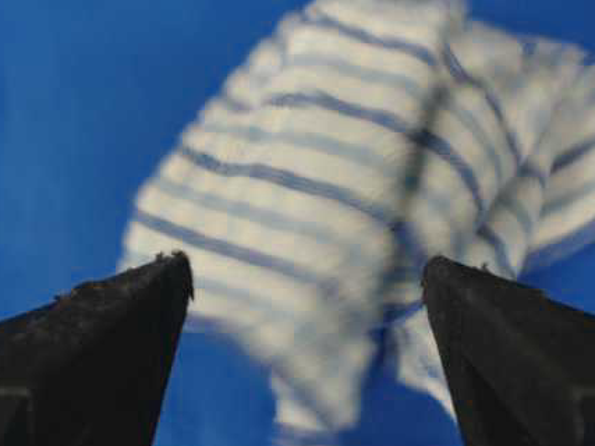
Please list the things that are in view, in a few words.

Striped cloth, blue surface, two dark gripper fingers

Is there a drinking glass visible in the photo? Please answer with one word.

No

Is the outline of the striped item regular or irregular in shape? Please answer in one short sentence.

The striped item has an irregular outline.

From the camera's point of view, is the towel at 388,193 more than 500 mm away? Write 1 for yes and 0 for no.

0

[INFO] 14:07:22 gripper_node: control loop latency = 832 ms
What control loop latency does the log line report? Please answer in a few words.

832 ms

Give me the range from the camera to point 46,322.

105 mm

